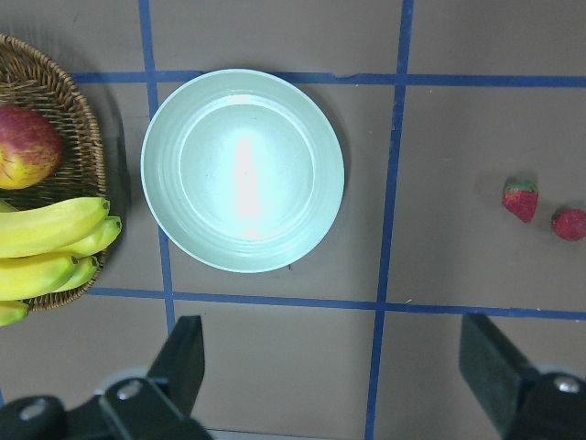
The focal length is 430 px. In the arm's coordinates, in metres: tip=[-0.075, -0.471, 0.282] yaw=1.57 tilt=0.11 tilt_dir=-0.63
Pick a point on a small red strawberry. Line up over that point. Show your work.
Small red strawberry: at (519, 194)
Where the gripper would land: (335, 180)
Offset right in the picture ≈ 0.170 m
Offset up in the picture ≈ -0.013 m
Picture right, in the arm's axes = (cos(yaw), sin(yaw)) = (cos(1.57), sin(1.57)) = (0.001, 1.000)
Picture up, in the arm's axes = (-sin(yaw), cos(yaw)) = (-1.000, 0.001)
Move = offset right * picture right + offset up * picture up = 0.170 * (0.001, 1.000) + (-0.013) * (-1.000, 0.001) = (0.013, 0.170) m
Goal = tip + move = (-0.075, -0.471) + (0.013, 0.170) = (-0.062, -0.301) m
Length of the move = sqrt(0.013^2 + 0.170^2) = 0.170 m
Lined up before moving (within 0.02 m)? 0.170 >= 0.02, so no
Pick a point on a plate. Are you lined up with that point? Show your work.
Plate: at (243, 164)
Where the gripper would land: (335, 180)
Offset right in the picture ≈ -0.092 m
Offset up in the picture ≈ 0.013 m
Picture right, in the arm's axes = (cos(yaw), sin(yaw)) = (cos(1.57), sin(1.57)) = (0.001, 1.000)
Picture up, in the arm's axes = (-sin(yaw), cos(yaw)) = (-1.000, 0.001)
Move = offset right * picture right + offset up * picture up = -0.092 * (0.001, 1.000) + 0.013 * (-1.000, 0.001) = (-0.013, -0.092) m
Goal = tip + move = (-0.075, -0.471) + (-0.013, -0.092) = (-0.088, -0.563) m
Length of the move = sqrt((-0.013)^2 + (-0.092)^2) = 0.093 m
Lined up (within 0.02 m)? 0.093 >= 0.02, so no
